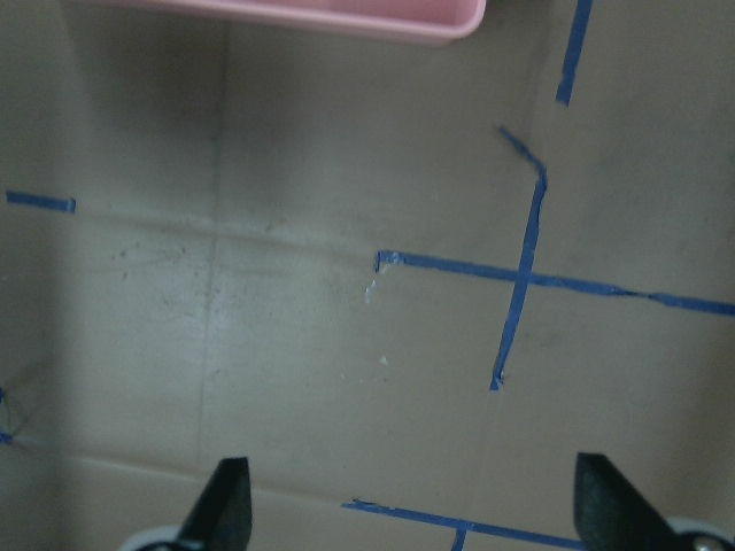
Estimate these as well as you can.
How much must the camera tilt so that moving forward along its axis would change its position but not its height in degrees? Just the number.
74
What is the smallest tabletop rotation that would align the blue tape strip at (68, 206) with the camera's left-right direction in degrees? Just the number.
7
